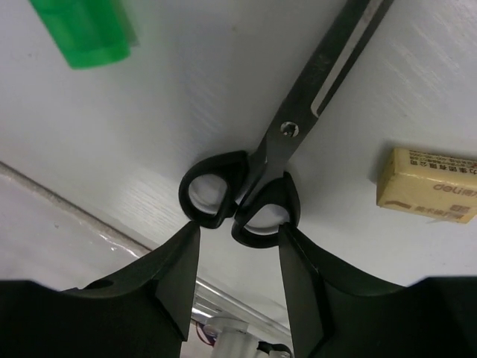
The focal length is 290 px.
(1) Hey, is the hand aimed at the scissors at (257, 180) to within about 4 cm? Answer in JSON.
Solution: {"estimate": true}
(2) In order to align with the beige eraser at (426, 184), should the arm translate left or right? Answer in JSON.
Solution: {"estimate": "right"}
